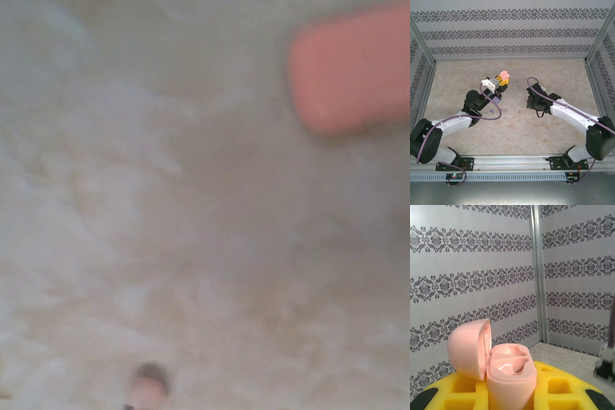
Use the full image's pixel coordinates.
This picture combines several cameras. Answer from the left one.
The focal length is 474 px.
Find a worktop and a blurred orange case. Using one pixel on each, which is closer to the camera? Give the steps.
Worktop: pixel (246, 247), depth: about 20.6 cm
Blurred orange case: pixel (368, 64), depth: about 17.8 cm
Depths: 17.8 < 20.6
Closer to the camera: blurred orange case
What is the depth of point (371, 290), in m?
0.19
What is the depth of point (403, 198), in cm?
19.2
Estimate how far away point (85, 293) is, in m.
0.22
